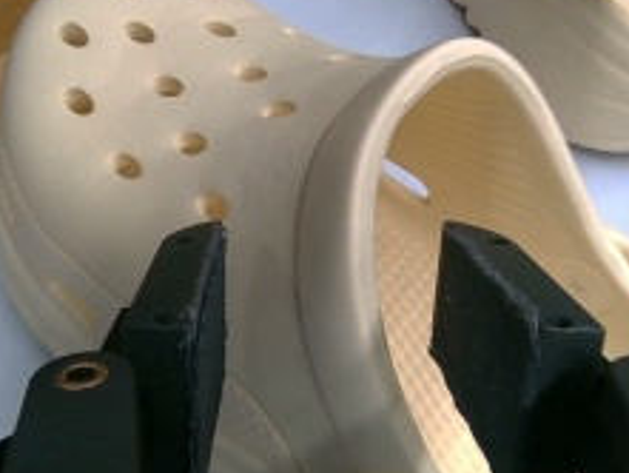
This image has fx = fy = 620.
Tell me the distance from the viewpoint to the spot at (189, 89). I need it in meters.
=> The camera is 0.16 m from the spot at (189, 89).
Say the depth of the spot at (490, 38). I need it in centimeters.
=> Somewhere near 28 cm.
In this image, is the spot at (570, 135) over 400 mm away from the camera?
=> no
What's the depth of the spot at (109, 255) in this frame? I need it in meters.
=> Close to 0.13 m.
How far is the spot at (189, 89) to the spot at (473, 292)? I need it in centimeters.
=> Estimated: 10 cm.
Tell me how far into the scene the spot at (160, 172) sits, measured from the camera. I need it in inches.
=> Its depth is about 5 in.
